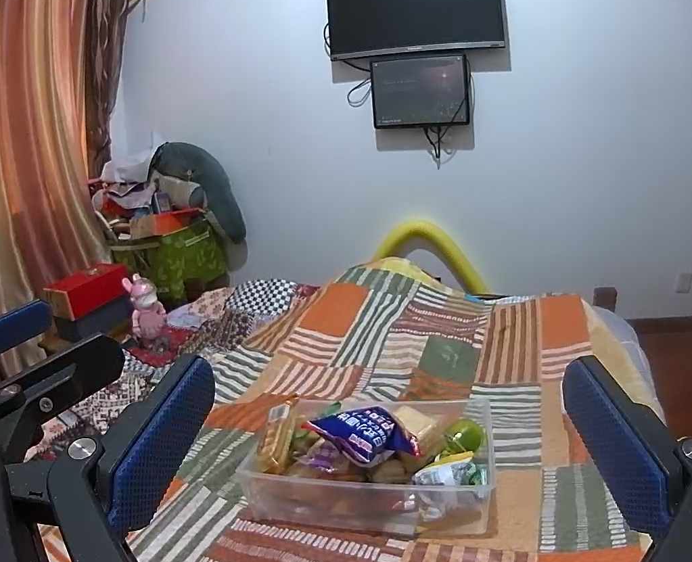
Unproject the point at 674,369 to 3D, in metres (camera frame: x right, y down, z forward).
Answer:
(1.315, 0.399, 1.288)

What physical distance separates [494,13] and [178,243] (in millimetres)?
1636

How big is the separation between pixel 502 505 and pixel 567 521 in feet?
0.24

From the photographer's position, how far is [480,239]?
5.610 feet

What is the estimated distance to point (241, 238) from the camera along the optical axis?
200.1 cm

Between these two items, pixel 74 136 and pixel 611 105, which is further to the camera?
pixel 74 136

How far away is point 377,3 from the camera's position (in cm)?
141.9

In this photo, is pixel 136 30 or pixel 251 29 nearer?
pixel 251 29

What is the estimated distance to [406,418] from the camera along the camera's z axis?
0.46m

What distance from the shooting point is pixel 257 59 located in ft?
5.70

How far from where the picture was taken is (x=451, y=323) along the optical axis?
2.933 ft

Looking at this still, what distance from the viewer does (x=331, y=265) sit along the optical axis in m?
1.98

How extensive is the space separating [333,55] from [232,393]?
141.2cm

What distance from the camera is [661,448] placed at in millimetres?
65

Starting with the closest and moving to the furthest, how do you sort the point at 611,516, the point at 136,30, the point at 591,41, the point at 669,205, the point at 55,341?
the point at 611,516
the point at 55,341
the point at 591,41
the point at 669,205
the point at 136,30

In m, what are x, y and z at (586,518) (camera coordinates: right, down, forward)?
(0.227, 0.243, 0.315)

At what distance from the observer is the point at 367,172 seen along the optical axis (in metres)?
1.76

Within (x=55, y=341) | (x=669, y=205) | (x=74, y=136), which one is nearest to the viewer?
(x=55, y=341)

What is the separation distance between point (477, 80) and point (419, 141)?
35.5 centimetres

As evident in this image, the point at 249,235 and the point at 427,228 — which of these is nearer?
the point at 427,228

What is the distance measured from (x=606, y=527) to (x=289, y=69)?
6.301ft

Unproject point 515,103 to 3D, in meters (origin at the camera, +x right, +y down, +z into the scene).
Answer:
(0.670, -0.702, 1.462)

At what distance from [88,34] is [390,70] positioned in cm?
169.8
